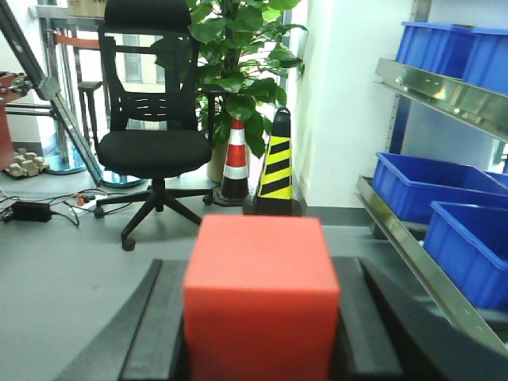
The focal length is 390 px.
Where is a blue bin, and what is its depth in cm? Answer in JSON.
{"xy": [436, 48], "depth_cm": 129.4}
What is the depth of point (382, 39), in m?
1.763
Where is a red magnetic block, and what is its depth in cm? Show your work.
Location: (262, 290)
Edges: (184, 298), (339, 298)
Apparent span = 339 - 184 = 155 px
Real span ≈ 3.1 cm
Depth = focal length · real span / apparent span = 390 · 3.1 / 155 = 7.8 cm
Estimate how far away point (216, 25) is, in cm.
198.4
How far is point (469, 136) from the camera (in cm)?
191.1
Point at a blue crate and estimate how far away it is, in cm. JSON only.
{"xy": [466, 242], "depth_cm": 112.2}
